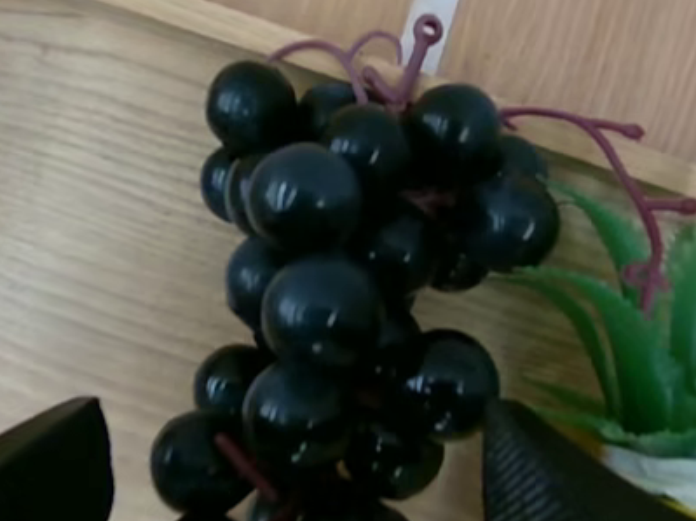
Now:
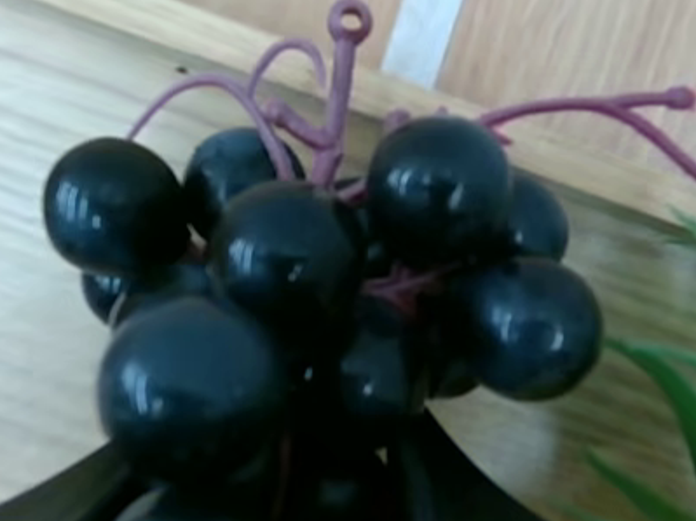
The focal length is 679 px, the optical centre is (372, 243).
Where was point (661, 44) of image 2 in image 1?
[607, 44]
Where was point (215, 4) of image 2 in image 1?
[265, 17]
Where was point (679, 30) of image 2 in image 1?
[620, 33]
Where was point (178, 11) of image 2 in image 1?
[247, 21]
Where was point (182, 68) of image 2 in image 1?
hidden
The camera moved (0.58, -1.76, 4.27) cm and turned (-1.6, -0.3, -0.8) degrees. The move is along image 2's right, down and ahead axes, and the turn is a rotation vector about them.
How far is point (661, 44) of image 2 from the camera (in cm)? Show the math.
Same point in image 1: (607, 44)
Lens distortion: small
Without the rotation = (607, 44) rotated by (1.6, 0.3, 0.8) degrees = (616, 26)
Shift in x = 616 − 661 = -45 px
Pixels from centre = 616 − 372 = 244 px
Depth = (focal length × move right − pixels from centre × move ahead) / shift = (679 × 0.58 − 244 × 4.27) / (-45) = (393.82 − 1041.88) / (-45) = -648.06 / (-45) = 14.4 cm
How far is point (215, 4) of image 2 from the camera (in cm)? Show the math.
Same point in image 1: (265, 17)
Lens distortion: small
Without the rotation = (265, 17) rotated by (1.6, 0.3, 0.8) degrees = (271, -6)
Shift in x = 271 − 215 = 56 px
Pixels from centre = 271 − 372 = -101 px
Depth = (focal length × move right − pixels from centre × move ahead) / shift = (679 × 0.58 − (-101) × 4.27) / 56 = (393.82 − (-431.27)) / 56 = 825.09 / 56 = 14.7 cm
